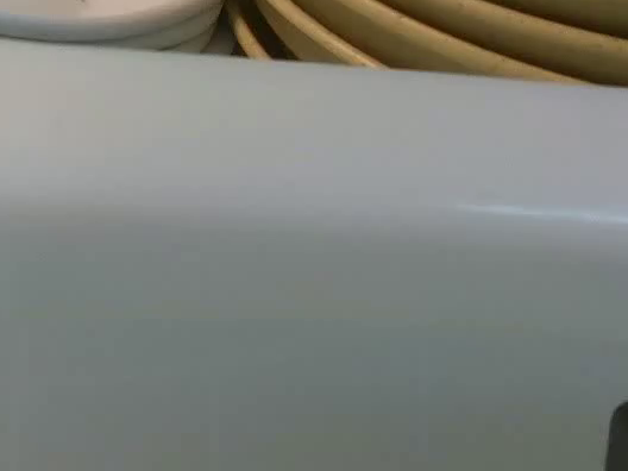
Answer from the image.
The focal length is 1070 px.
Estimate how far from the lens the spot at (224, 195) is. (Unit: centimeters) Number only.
13.7
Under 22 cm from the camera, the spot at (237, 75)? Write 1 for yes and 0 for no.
1
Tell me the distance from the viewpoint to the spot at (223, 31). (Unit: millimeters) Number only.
277
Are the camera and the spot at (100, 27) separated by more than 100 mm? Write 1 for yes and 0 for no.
1
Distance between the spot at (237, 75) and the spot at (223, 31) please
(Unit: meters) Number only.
0.129
